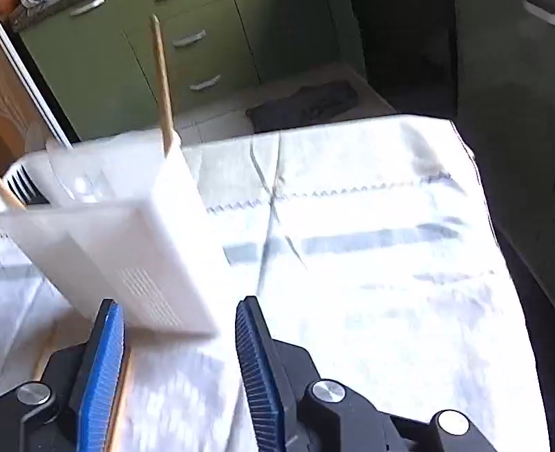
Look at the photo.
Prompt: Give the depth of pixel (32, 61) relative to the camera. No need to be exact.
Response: 148 cm.

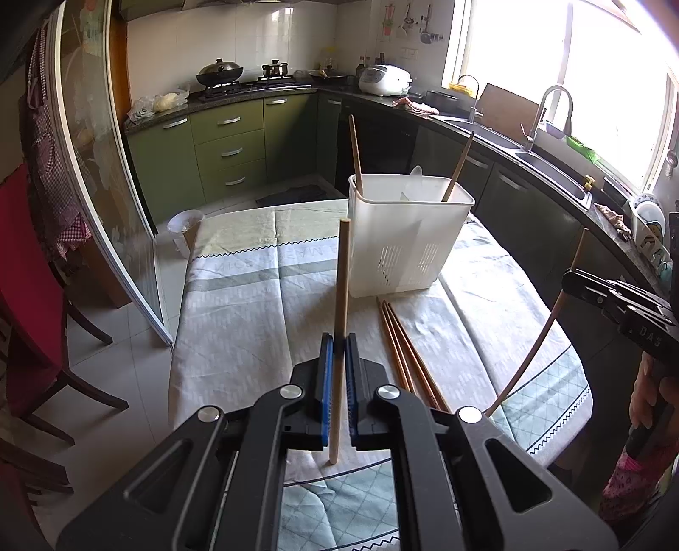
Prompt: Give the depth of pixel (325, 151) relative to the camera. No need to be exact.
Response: 171 cm.

